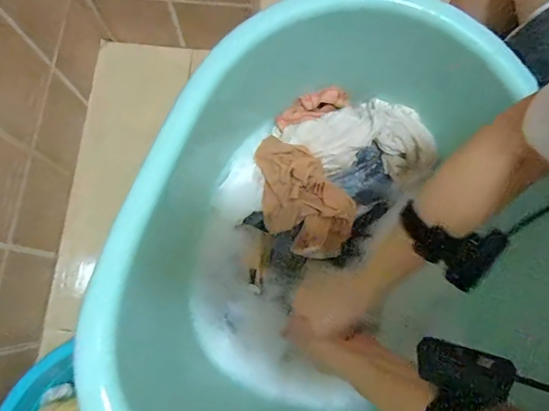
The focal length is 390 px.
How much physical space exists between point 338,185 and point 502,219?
0.719 feet

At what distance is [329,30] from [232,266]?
1.116ft

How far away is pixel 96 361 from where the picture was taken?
1.019 feet

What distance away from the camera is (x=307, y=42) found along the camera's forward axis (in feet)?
1.627

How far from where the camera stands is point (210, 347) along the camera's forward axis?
52.8 cm

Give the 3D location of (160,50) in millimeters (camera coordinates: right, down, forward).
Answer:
(-238, -322, 802)

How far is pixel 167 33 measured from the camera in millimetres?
768

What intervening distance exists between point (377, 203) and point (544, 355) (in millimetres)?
265

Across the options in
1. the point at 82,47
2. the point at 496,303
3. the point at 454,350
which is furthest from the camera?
the point at 82,47

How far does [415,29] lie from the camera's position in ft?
1.467

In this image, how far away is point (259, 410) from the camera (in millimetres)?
510

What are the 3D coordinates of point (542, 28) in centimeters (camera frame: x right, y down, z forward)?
(26.6, -17.6, 39.0)

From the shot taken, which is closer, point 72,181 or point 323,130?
point 323,130

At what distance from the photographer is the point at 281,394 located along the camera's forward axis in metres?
0.524

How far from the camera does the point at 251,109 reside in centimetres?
58.2

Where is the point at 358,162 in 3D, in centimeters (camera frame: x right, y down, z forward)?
(12.2, -6.3, 57.0)

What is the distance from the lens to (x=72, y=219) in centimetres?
75.9

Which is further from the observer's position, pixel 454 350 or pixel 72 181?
pixel 72 181

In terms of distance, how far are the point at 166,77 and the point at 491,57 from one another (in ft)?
2.063

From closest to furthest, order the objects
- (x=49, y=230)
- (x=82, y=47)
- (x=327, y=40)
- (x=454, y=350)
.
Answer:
(x=454, y=350), (x=327, y=40), (x=49, y=230), (x=82, y=47)

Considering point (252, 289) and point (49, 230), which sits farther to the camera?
point (49, 230)

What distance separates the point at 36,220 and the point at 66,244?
0.109 meters

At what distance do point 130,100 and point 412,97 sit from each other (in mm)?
578
